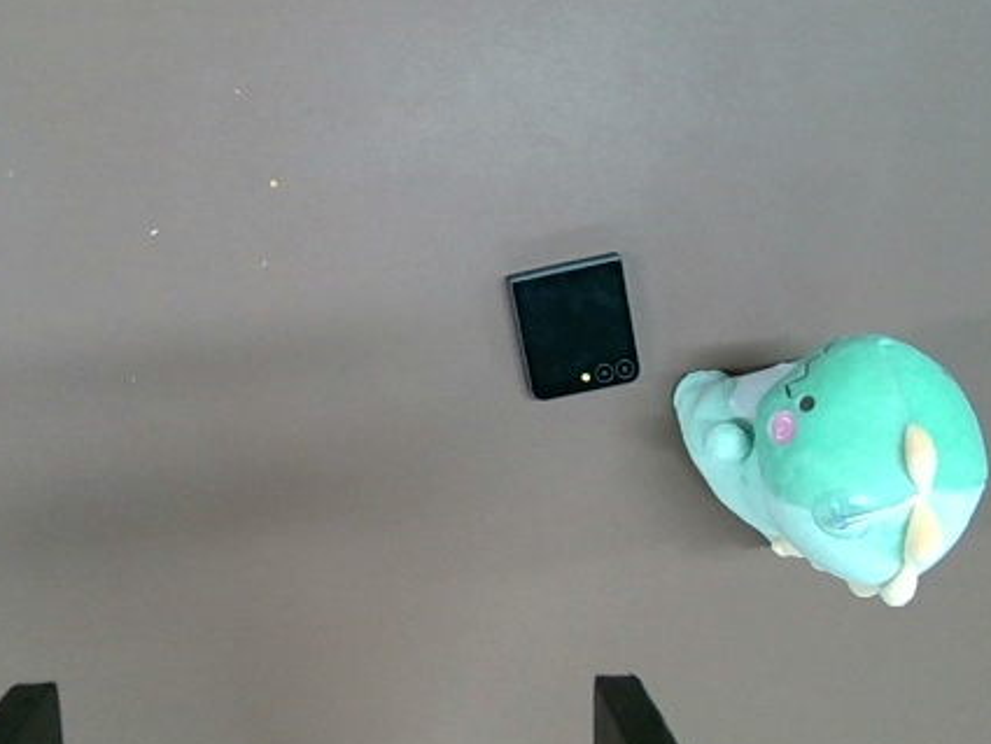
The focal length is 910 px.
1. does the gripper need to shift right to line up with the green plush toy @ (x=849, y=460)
yes
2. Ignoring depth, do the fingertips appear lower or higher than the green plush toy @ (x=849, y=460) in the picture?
lower
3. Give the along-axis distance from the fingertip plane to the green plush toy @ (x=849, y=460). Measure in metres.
approx. 0.260 metres
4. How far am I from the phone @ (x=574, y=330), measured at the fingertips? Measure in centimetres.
approx. 43.7 centimetres
